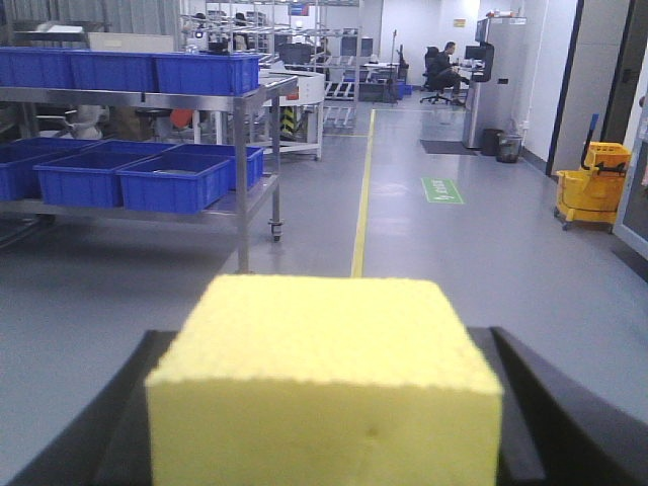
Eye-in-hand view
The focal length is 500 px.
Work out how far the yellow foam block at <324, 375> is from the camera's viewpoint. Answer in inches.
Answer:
2.8
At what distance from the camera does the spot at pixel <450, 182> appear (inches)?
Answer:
157.3
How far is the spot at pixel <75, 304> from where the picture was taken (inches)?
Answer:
82.7
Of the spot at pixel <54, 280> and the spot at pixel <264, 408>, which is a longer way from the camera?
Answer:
spot at pixel <54, 280>
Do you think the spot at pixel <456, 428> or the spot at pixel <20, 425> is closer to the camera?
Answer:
spot at pixel <456, 428>
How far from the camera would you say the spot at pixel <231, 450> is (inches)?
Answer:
2.8
